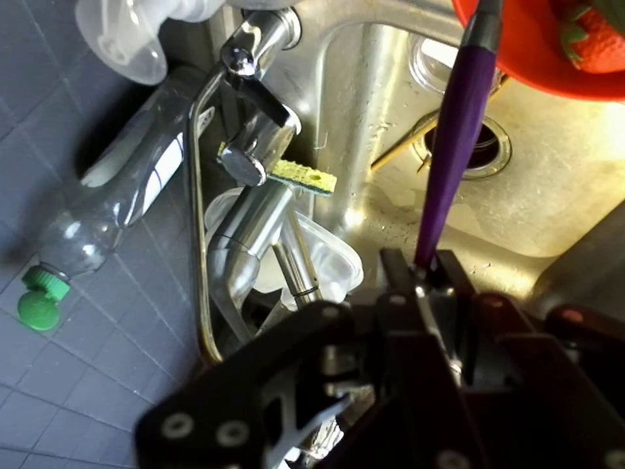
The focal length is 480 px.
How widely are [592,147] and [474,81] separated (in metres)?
0.434

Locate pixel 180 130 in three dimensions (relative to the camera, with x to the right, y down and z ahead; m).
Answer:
(-0.112, -0.088, 0.411)

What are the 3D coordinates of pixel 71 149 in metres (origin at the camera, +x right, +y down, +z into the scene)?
(-0.193, -0.068, 0.393)

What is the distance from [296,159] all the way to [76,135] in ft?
0.642

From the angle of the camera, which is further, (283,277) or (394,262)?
(283,277)

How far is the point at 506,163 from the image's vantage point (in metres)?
0.560

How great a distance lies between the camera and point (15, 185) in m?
0.354

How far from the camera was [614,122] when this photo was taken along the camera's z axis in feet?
1.475

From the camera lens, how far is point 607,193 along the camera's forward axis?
1.715 ft

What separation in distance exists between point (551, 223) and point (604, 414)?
0.590 meters

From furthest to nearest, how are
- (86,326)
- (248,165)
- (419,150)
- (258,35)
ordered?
(419,150)
(86,326)
(248,165)
(258,35)

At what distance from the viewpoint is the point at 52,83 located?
1.152ft

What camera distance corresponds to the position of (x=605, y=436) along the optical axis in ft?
0.238

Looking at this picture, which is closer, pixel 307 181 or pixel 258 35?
pixel 258 35

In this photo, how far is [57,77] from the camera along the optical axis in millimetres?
352

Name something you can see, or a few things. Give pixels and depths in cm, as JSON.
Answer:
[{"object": "purple handle", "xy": [454, 129], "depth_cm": 13.4}, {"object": "strawberry", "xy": [604, 49], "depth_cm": 21.6}]

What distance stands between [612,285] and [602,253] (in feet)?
0.137

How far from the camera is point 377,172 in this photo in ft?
2.196
